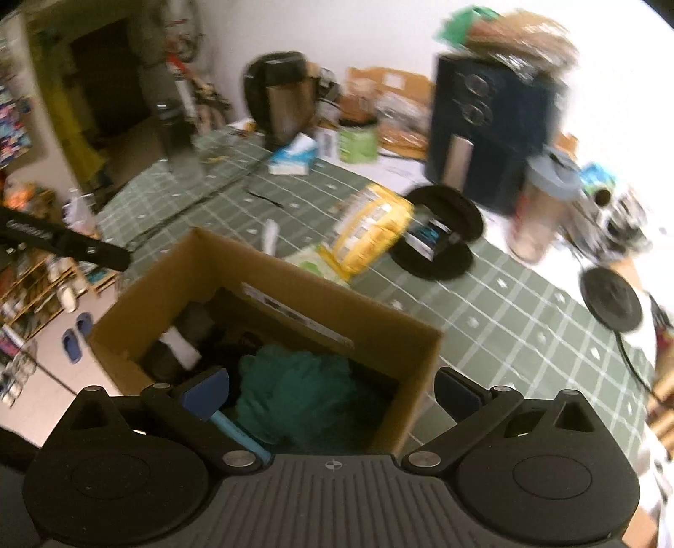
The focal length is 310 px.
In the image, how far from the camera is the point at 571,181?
12.44 inches

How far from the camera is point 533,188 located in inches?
14.21

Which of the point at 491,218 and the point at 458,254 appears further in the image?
the point at 491,218

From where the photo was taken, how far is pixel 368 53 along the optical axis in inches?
34.91

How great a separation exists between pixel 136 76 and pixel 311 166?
14.686 feet

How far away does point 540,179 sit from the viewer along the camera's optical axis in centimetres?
34.0

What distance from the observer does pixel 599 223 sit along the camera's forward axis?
37.3cm

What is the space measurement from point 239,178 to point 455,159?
47.7 centimetres

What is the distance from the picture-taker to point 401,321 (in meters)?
0.22

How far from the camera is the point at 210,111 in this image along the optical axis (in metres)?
1.72

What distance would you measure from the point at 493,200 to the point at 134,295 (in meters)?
0.58

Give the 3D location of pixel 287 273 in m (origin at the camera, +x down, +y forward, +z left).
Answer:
(-0.016, 0.261, 0.037)

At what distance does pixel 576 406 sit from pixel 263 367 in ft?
0.83

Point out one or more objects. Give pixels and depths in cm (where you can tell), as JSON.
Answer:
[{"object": "yellow packet", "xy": [371, 229], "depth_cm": 42.3}, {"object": "teal fluffy cloth", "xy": [294, 392], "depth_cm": 25.3}, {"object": "open cardboard box", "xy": [319, 291], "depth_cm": 25.2}, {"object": "white band", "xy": [176, 341]}, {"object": "blue packet", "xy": [236, 433]}]

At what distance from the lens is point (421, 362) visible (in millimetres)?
223

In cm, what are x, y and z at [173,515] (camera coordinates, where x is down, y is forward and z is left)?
(3.5, 3.6, 2.5)

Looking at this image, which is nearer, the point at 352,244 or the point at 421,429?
the point at 421,429

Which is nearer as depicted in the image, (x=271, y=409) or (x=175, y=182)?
(x=271, y=409)
